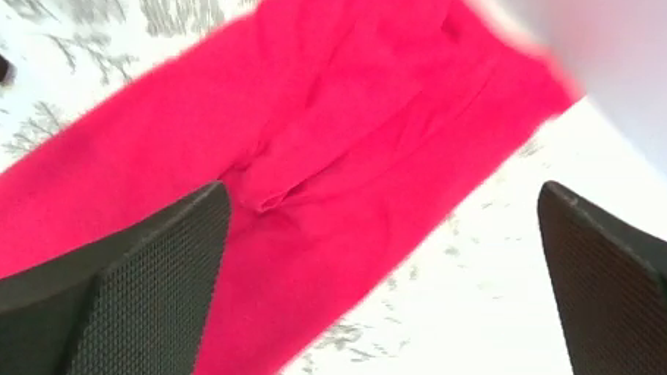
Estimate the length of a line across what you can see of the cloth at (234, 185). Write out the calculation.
True span ≈ 21.9 cm
Edge pixels: (144, 77), (341, 313)
Apparent span = √((341 − 144)² + (313 − 77)²) = 307 px
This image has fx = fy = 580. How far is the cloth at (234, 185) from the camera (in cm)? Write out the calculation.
Distance = focal length × true span ÷ apparent span = 580 × 21.9 ÷ 307 = 41.4 cm
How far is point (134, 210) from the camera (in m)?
0.39
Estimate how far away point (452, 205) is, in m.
0.43
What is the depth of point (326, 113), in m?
0.41
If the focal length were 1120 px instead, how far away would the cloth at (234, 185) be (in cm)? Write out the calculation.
Distance = focal length × true span ÷ apparent span = 1120 × 21.9 ÷ 307 = 79.9 cm
